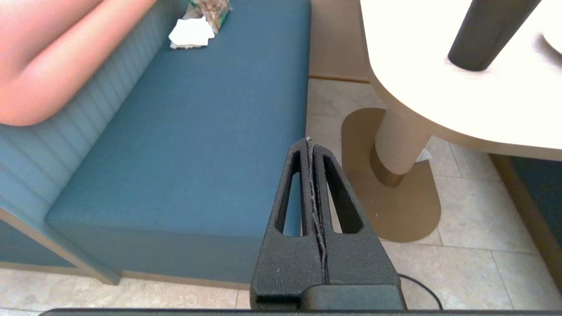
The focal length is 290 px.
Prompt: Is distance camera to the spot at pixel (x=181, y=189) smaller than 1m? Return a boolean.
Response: true

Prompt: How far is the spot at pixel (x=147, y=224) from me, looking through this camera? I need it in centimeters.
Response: 55.2cm

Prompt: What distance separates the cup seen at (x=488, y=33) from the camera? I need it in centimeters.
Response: 38.4cm

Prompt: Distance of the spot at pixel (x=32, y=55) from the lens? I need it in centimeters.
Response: 47.2cm

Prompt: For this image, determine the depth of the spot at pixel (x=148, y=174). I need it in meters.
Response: 0.621m

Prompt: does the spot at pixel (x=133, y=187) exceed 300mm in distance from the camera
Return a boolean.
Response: true

